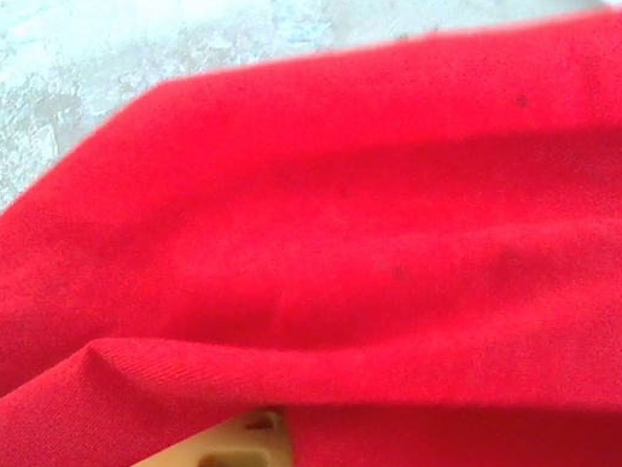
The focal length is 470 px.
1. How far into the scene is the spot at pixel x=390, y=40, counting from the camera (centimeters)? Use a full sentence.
In this image, the depth of the spot at pixel x=390, y=40 is roughly 28 cm.
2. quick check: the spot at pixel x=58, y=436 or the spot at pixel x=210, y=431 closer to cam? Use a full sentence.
In the depth comparison of the spot at pixel x=58, y=436 and the spot at pixel x=210, y=431, the closer one is the spot at pixel x=210, y=431.
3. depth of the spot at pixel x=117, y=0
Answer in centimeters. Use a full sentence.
The scene depth at the spot at pixel x=117, y=0 is 24 cm.
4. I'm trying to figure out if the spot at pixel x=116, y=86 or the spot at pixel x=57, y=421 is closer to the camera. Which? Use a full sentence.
Of the spot at pixel x=57, y=421 and the spot at pixel x=116, y=86, the one nearer the lens is the spot at pixel x=57, y=421.
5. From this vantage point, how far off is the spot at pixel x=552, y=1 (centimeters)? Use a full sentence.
The z-distance from the camera to the spot at pixel x=552, y=1 is 33 cm.
